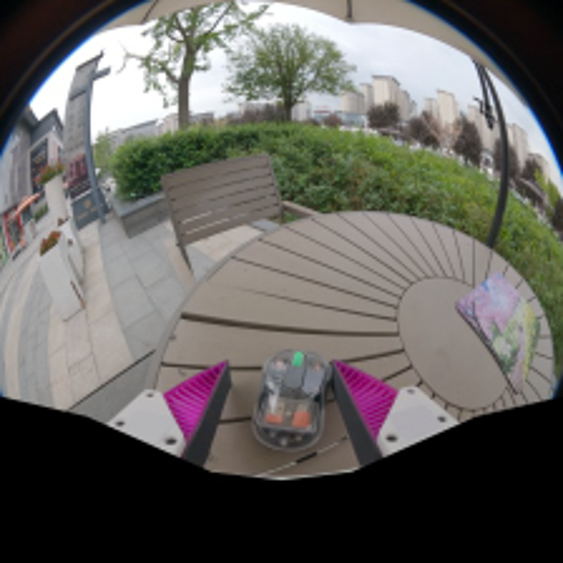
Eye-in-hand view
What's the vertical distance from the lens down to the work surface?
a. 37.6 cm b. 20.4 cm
b
